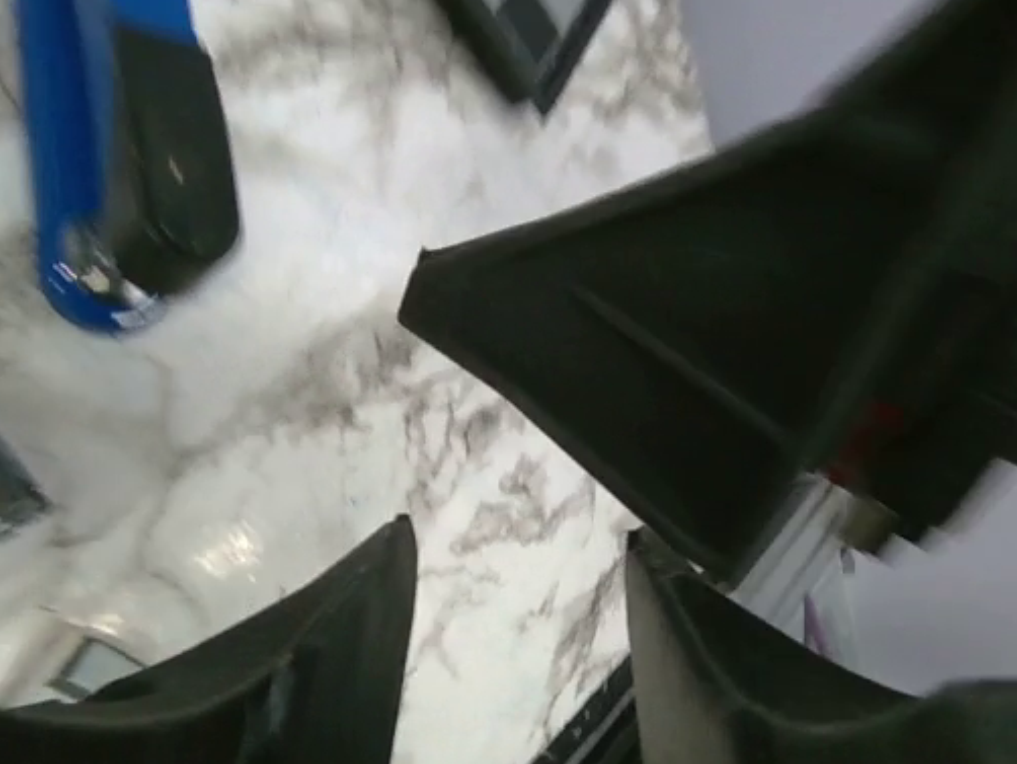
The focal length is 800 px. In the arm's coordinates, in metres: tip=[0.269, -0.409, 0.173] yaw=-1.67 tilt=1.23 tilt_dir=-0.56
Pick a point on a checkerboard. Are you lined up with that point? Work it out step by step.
Checkerboard: pixel (527, 9)
Spot straight below the gripper: (518, 545)
Error right in the image ≈ 0.142 m
Error up in the image ≈ 0.249 m
Image right, in the arm's axes = (cos(yaw), sin(yaw)) = (cos(-1.67), sin(-1.67)) = (-0.099, -0.995)
Image up, in the arm's axes = (-sin(yaw), cos(yaw)) = (0.995, -0.099)
Move = error right × image right + error up × image up = 0.142 × (-0.099, -0.995) + 0.249 × (0.995, -0.099) = (0.234, -0.166) m
Target = tip + move = (0.269, -0.409) + (0.234, -0.166) = (0.503, -0.575) m
Distance to move = √(0.234² + (-0.166)²) = 0.287 m
Lined up (within 0.02 m)? 0.287 ≥ 0.02, so no
